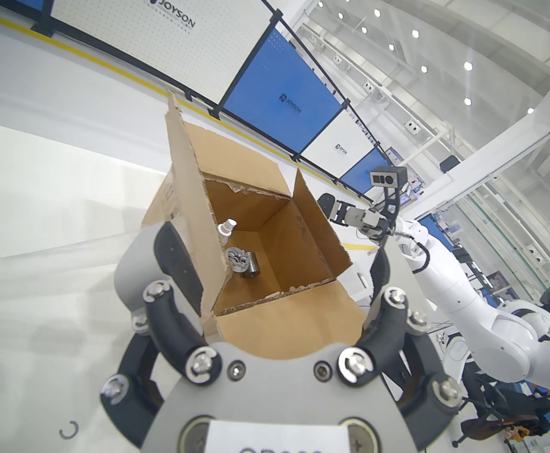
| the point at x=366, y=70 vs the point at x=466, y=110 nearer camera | point at x=466, y=110 |
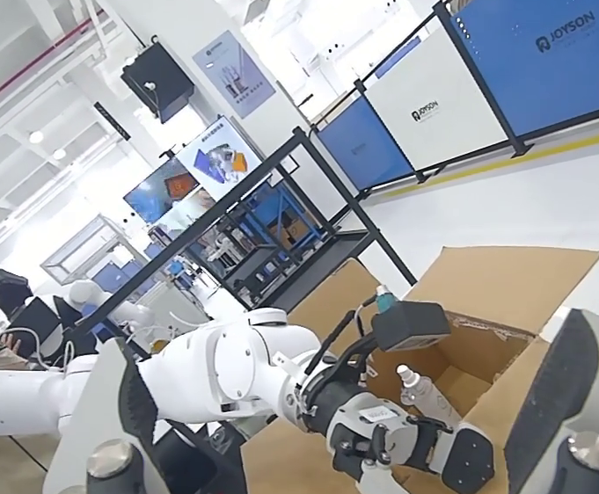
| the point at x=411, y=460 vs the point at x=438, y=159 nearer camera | point at x=411, y=460 |
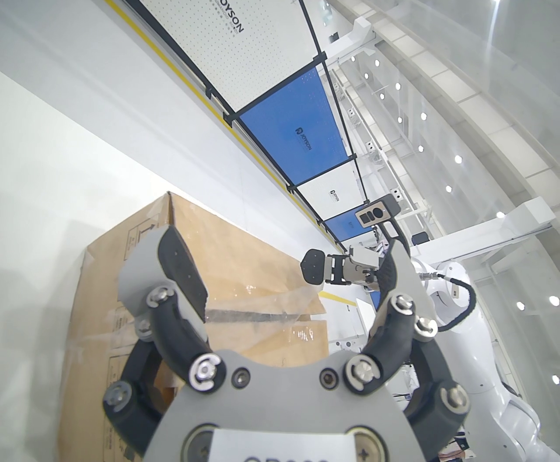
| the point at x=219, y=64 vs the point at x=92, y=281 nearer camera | point at x=92, y=281 |
